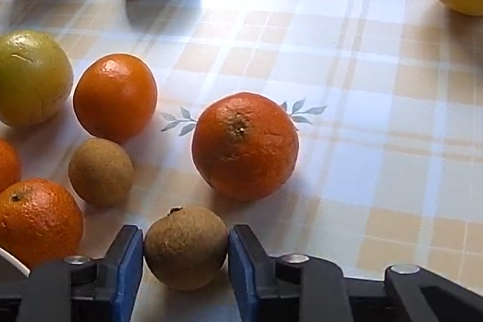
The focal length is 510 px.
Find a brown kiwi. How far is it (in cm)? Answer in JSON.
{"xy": [186, 242], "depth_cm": 13.4}
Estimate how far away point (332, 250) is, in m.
0.16
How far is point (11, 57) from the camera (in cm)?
21.9
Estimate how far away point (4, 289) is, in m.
0.09
